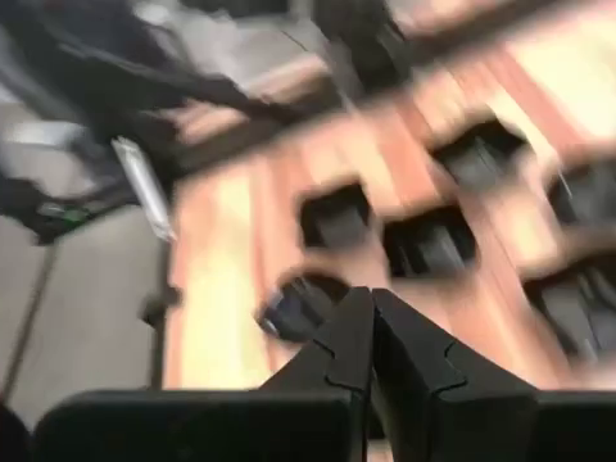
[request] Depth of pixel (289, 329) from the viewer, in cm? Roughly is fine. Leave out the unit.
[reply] 42
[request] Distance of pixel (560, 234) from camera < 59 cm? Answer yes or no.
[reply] yes
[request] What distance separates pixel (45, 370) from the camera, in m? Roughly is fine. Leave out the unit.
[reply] 1.50
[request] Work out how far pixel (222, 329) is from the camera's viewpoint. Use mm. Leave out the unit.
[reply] 481
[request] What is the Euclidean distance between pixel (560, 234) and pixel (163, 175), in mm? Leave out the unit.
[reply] 556
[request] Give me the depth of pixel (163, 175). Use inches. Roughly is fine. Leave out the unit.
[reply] 26
